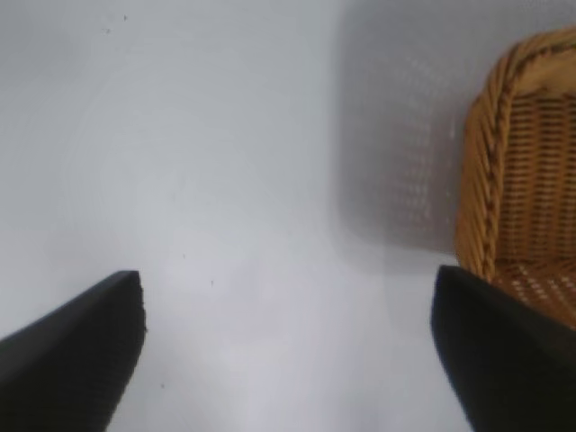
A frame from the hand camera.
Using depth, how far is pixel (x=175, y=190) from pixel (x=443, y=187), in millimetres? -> Approx. 185 mm
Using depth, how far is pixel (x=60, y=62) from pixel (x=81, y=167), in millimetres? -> Approx. 65 mm
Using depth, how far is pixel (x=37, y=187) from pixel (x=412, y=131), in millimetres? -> Approx. 248 mm
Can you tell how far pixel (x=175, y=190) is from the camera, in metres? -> Approx. 0.309 m
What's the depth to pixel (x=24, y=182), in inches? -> Approx. 11.7 in
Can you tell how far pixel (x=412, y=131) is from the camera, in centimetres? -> Approx. 31.7 cm
